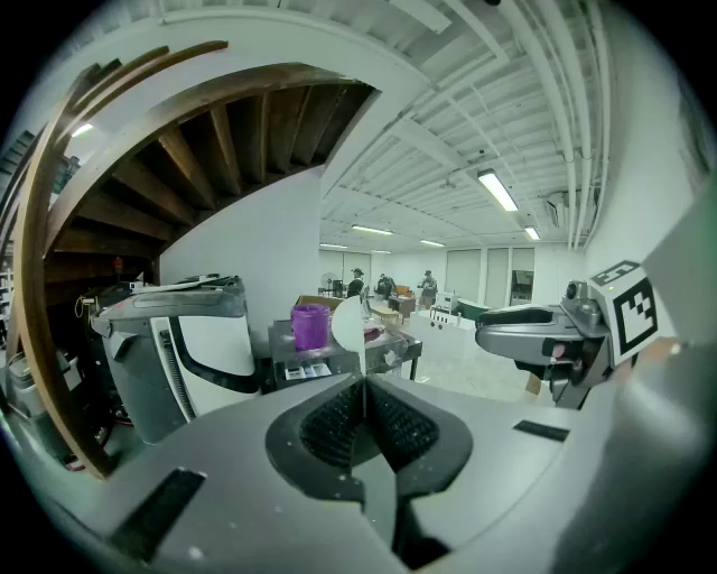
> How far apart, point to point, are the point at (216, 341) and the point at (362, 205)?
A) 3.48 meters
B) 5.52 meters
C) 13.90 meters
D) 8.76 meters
A)
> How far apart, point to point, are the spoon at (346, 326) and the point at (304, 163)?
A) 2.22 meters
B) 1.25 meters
A)
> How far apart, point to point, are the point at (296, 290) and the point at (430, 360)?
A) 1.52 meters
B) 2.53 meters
B)
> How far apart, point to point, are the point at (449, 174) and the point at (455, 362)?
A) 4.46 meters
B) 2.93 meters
B)
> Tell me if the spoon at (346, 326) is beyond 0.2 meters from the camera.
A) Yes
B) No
B)
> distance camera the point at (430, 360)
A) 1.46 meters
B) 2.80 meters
B)
